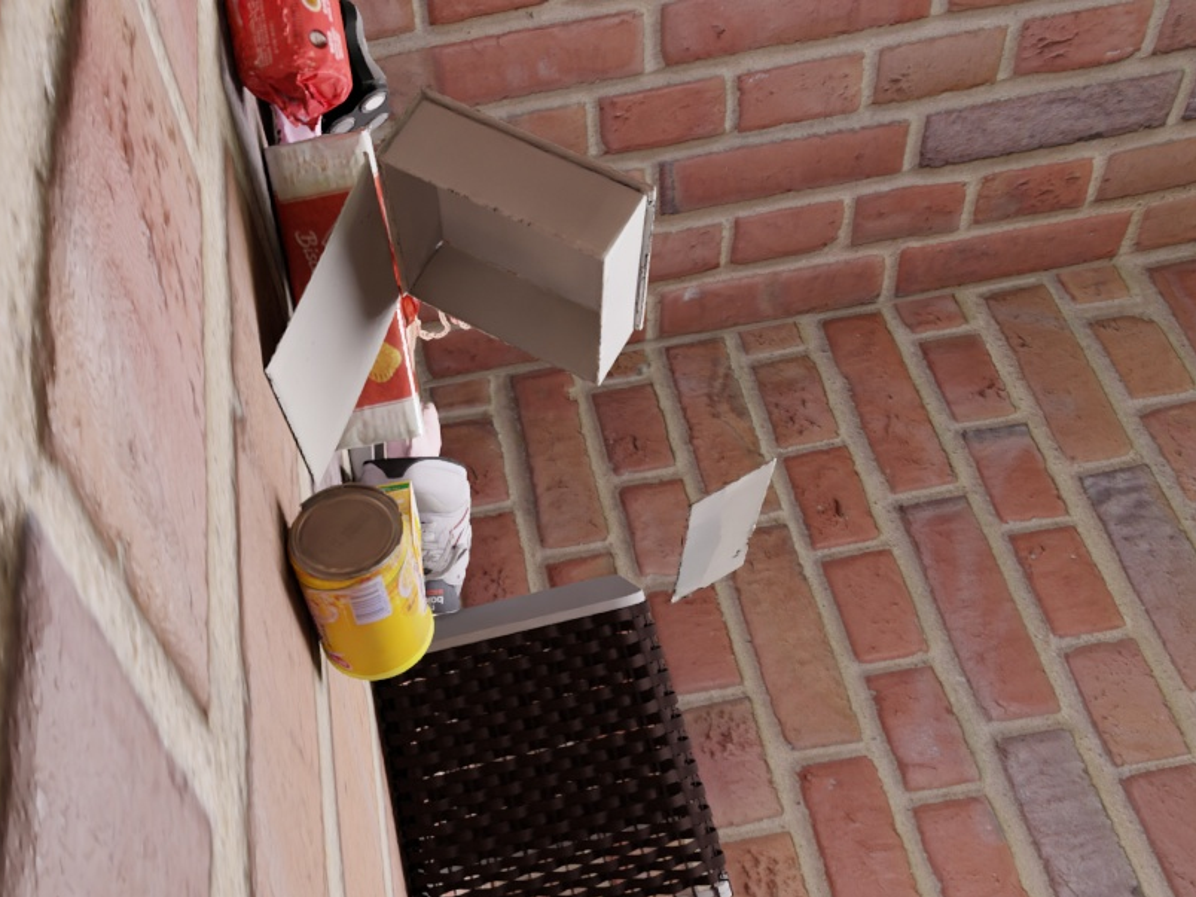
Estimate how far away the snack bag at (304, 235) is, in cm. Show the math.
Edge pixels: (317, 138), (372, 446)
Real size across the line of sight ≈ 22.6 cm
Apparent size = √((372 - 317)² + (446 - 138)²) = 313 px
Focal length ≈ 1360 px
Depth = focal length × real size / apparent size = 1360 × 22.6 / 313 = 98.2 cm
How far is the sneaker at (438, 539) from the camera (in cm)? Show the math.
Edge pixels: (372, 460), (456, 611)
Real size across the line of sight ≈ 15.3 cm
Apparent size = √((456 - 372)² + (611 - 460)²) = 173 px
Depth = focal length × real size / apparent size = 1360 × 15.3 / 173 = 120.3 cm
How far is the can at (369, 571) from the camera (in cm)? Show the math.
Edge pixels: (361, 484), (361, 680)
Real size across the line of sight ≈ 11.1 cm
Apparent size = 680 - 484 = 196 px
Depth = focal length × real size / apparent size = 1360 × 11.1 / 196 = 77.0 cm
